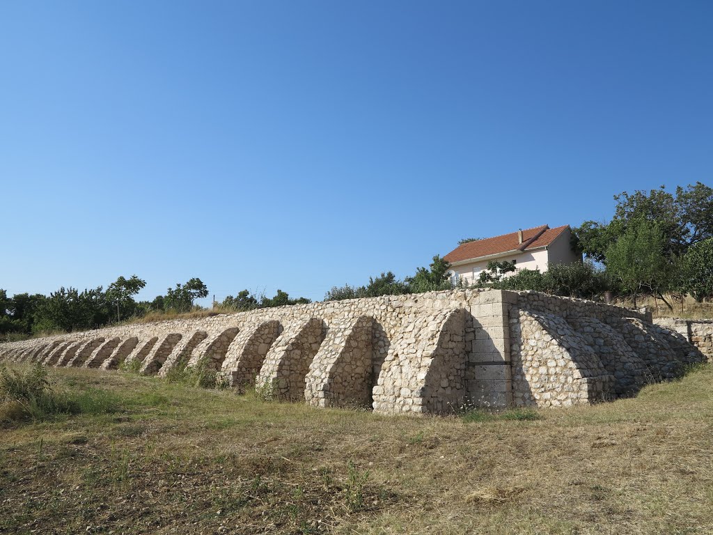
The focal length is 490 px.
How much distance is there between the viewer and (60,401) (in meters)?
9.60

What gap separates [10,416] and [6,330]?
51.1 meters

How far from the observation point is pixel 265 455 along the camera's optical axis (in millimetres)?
6164

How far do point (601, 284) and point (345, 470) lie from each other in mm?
28101

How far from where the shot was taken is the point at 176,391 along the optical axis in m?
13.7

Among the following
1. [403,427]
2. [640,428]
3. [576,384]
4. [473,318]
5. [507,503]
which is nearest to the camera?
[507,503]

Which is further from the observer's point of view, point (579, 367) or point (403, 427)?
point (579, 367)

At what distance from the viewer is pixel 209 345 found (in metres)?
17.7

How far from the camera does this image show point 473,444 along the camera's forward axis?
21.4 feet

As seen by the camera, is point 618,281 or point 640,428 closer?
point 640,428

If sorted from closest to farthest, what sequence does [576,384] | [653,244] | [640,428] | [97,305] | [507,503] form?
[507,503] → [640,428] → [576,384] → [653,244] → [97,305]

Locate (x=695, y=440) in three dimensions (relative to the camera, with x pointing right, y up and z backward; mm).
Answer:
(3928, -2002, -5641)

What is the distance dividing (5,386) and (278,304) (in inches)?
998

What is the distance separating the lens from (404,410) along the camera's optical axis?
9875 millimetres

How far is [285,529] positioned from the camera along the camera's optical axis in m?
4.08

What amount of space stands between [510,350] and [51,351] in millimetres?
30990

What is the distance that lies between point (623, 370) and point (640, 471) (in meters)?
7.50

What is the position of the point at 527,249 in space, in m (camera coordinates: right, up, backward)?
(12.42, 1.29, -35.41)

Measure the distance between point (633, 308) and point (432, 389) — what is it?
11.1 meters

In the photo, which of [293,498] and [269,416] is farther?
[269,416]

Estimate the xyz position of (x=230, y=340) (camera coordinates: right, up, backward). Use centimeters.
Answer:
(-475, -276, -1831)

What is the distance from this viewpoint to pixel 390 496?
4.75 meters

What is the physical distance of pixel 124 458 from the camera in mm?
6012
